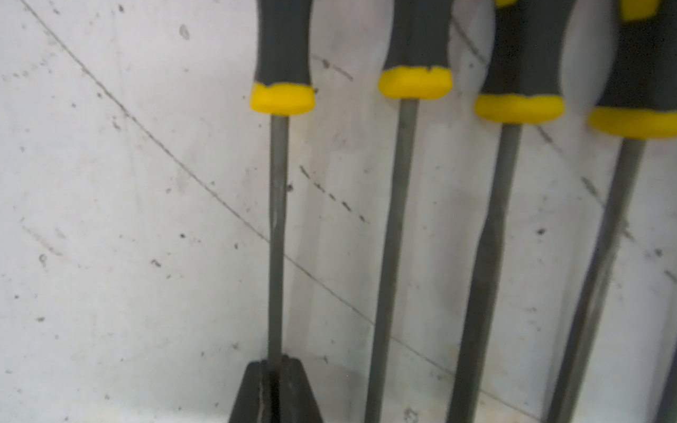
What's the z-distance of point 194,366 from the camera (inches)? It's roughly 4 inches from the lens.
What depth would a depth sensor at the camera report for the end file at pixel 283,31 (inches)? Maybe 3 inches.
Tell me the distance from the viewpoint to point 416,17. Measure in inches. 3 inches.
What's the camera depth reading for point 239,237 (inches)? I'd say 4 inches.
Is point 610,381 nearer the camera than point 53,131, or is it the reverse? Point 53,131 is nearer the lens.
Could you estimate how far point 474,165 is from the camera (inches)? Somewhere near 4 inches.
